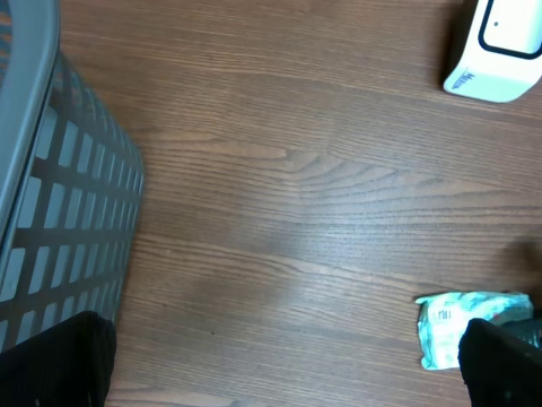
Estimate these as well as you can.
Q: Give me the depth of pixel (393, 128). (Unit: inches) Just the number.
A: 16.9
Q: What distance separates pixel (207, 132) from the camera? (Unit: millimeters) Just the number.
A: 429
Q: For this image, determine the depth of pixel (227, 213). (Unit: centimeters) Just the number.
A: 42.0
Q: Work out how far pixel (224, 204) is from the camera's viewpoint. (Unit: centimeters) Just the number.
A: 42.1
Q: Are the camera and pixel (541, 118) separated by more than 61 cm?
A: No.
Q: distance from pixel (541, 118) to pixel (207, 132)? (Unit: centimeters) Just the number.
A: 40.4
